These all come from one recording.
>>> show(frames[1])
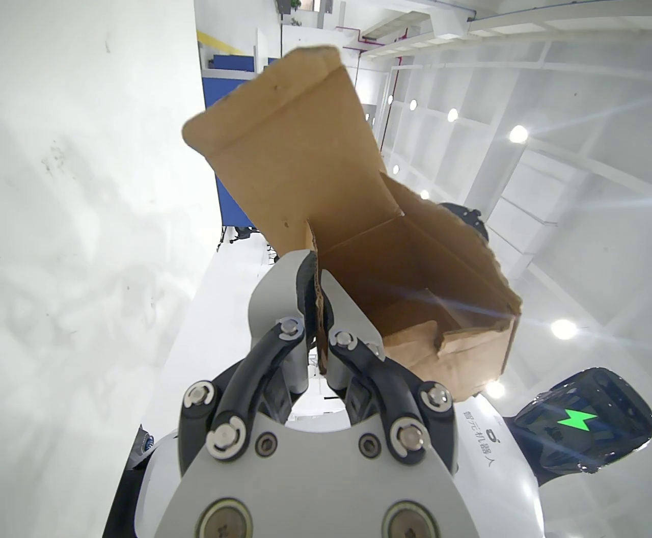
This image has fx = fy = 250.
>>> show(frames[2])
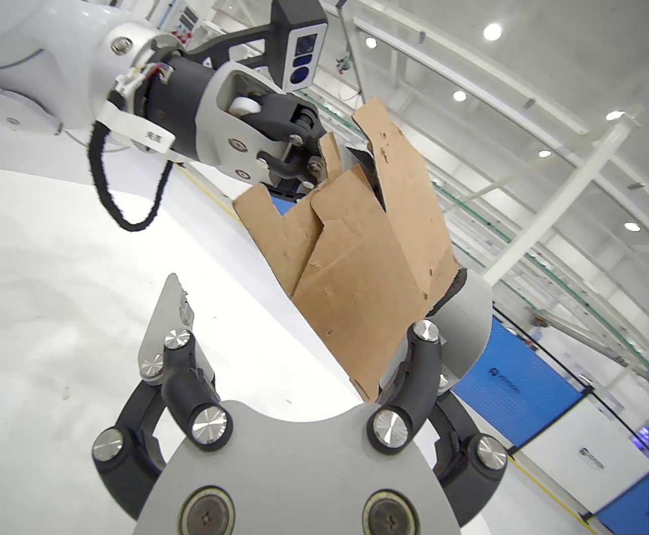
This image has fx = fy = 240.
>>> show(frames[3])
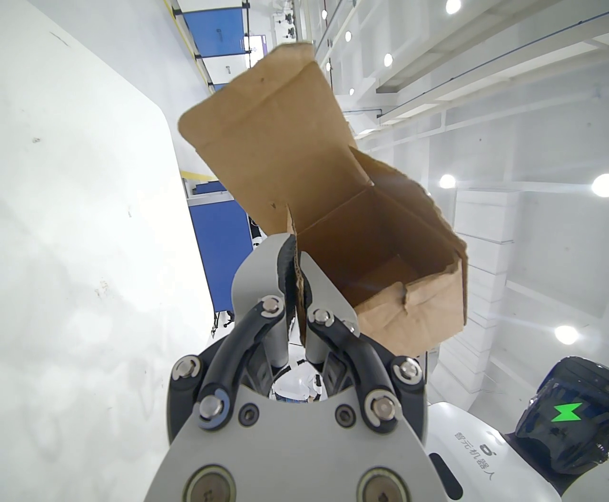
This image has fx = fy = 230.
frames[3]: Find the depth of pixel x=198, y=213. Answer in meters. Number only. 1.12
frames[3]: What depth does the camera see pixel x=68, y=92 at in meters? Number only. 0.24
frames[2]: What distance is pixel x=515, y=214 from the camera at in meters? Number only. 3.94
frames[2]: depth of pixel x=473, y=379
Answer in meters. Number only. 2.49
